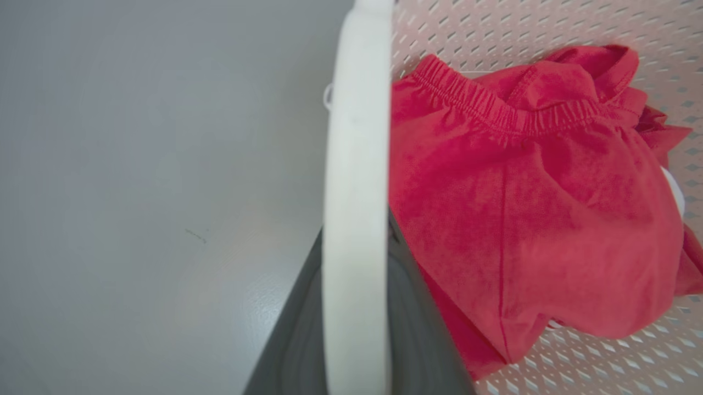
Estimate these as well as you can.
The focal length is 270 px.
- i need the depth for pixel [260, 248]
a) 0.36 m b) 0.19 m
- b) 0.19 m
- Need depth of pixel [122, 78] from the camera.
a) 0.41 m b) 0.19 m
- b) 0.19 m
- Taking depth into account, what's the distance between pixel [241, 142] and pixel [260, 248]?
a) 0.05 m b) 0.08 m
- b) 0.08 m
- Of pixel [241, 142] and pixel [542, 221], which one is farther from the camera?
a) pixel [241, 142] b) pixel [542, 221]
- a) pixel [241, 142]
- Please report the distance between the lens and pixel [83, 291].
a) 0.11 m b) 0.03 m c) 0.06 m d) 0.19 m
- d) 0.19 m
